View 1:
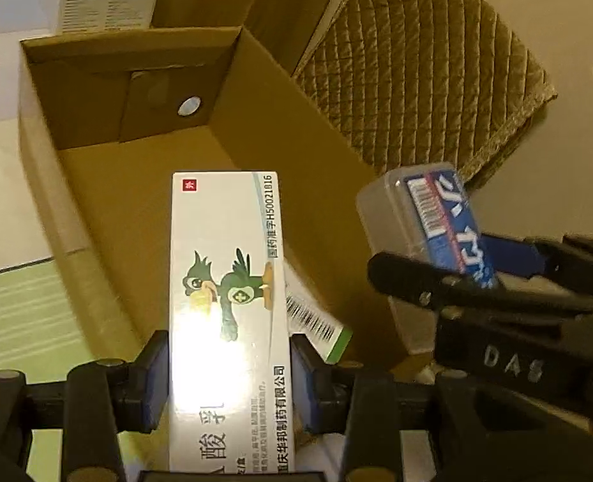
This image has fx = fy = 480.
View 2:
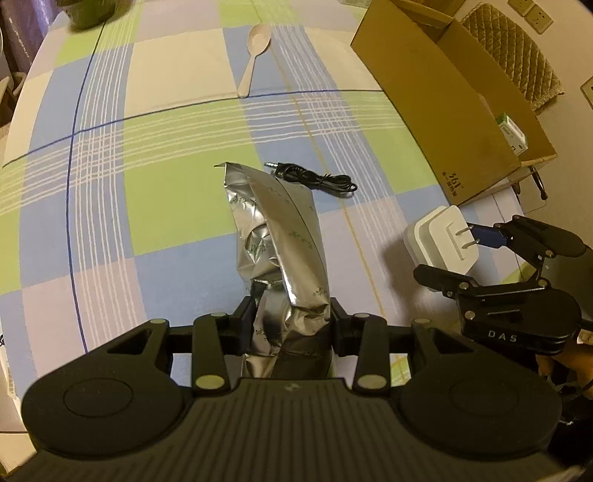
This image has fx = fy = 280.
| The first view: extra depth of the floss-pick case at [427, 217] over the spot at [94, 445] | 5.5 in |
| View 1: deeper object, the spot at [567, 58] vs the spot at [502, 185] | the spot at [502, 185] |
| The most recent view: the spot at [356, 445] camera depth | 1.6 in |
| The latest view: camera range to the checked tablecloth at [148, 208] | 9.5 in |
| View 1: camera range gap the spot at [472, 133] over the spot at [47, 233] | 14.5 in |
